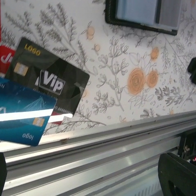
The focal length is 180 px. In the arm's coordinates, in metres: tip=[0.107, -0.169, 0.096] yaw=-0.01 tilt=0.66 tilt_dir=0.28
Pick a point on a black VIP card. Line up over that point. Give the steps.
Black VIP card: at (46, 80)
Where the gripper would land: (25, 114)
Gap right in the picture ≈ 0.025 m
Gap up in the picture ≈ 0.030 m
Picture right, in the arm's axes = (cos(yaw), sin(yaw)) = (cos(-0.01), sin(-0.01)) = (1.000, -0.010)
Picture up, in the arm's axes = (-sin(yaw), cos(yaw)) = (0.010, 1.000)
Move = gap right * picture right + gap up * picture up = 0.025 * (1.000, -0.010) + 0.030 * (0.010, 1.000) = (0.025, 0.030) m
New position = tip + move = (0.107, -0.169) + (0.025, 0.030) = (0.132, -0.139) m
Length of the move = sqrt(0.025^2 + 0.030^2) = 0.039 m
Lined up already (within 0.02 m)? 0.039 >= 0.02, so no
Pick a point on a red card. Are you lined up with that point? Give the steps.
Red card: at (1, 57)
Where the gripper would land: (25, 114)
Gap right in the picture ≈ -0.015 m
Gap up in the picture ≈ 0.054 m
Picture right, in the arm's axes = (cos(yaw), sin(yaw)) = (cos(-0.01), sin(-0.01)) = (1.000, -0.010)
Picture up, in the arm's axes = (-sin(yaw), cos(yaw)) = (0.010, 1.000)
Move = gap right * picture right + gap up * picture up = -0.015 * (1.000, -0.010) + 0.054 * (0.010, 1.000) = (-0.014, 0.054) m
New position = tip + move = (0.107, -0.169) + (-0.014, 0.054) = (0.093, -0.115) m
Length of the move = sqrt((-0.014)^2 + 0.054^2) = 0.056 m
Lined up (within 0.02 m)? 0.056 >= 0.02, so no
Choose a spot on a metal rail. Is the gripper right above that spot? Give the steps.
Metal rail: at (101, 151)
Where the gripper would land: (25, 114)
Gap right in the picture ≈ 0.101 m
Gap up in the picture ≈ -0.077 m
Picture right, in the arm's axes = (cos(yaw), sin(yaw)) = (cos(-0.01), sin(-0.01)) = (1.000, -0.010)
Picture up, in the arm's axes = (-sin(yaw), cos(yaw)) = (0.010, 1.000)
Move = gap right * picture right + gap up * picture up = 0.101 * (1.000, -0.010) + (-0.077) * (0.010, 1.000) = (0.100, -0.078) m
New position = tip + move = (0.107, -0.169) + (0.100, -0.078) = (0.207, -0.247) m
Length of the move = sqrt(0.100^2 + (-0.078)^2) = 0.127 m
Lined up (within 0.02 m)? 0.127 >= 0.02, so no
